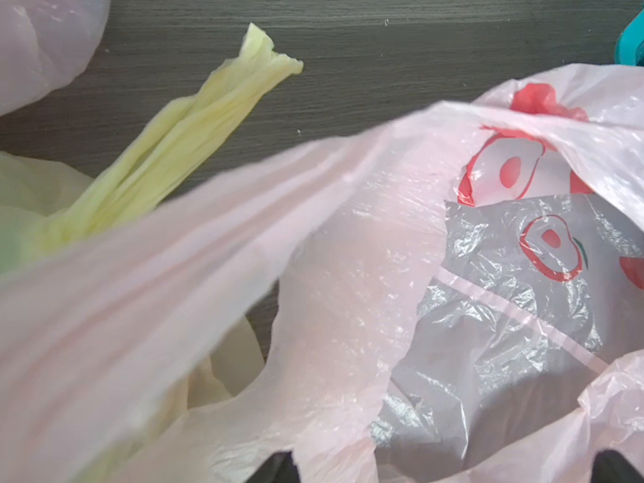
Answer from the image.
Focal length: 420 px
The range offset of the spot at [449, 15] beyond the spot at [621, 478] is twenty-six centimetres.
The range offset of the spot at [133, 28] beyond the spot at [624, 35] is nine centimetres.
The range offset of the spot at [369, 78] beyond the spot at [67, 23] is seven centimetres.
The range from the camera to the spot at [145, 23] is thirty-one centimetres.
